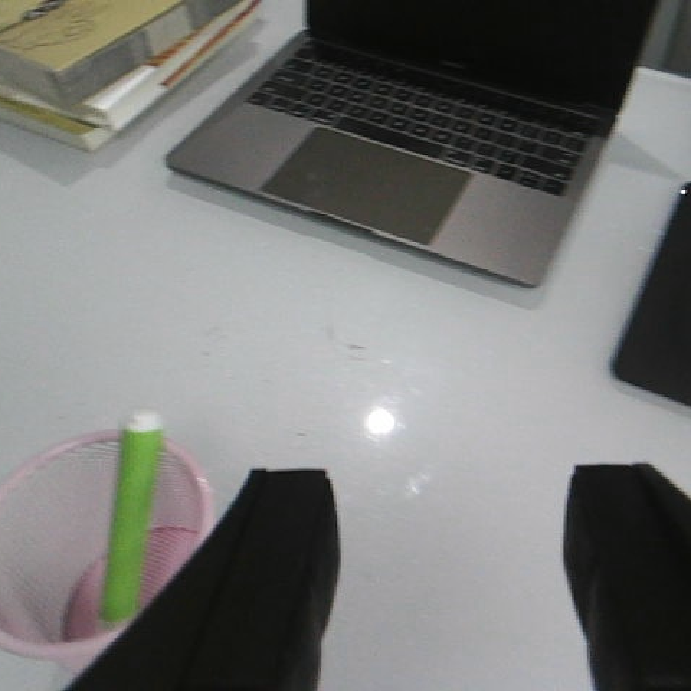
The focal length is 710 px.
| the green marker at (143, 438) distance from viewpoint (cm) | 27.2 |
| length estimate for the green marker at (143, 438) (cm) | 7.6 |
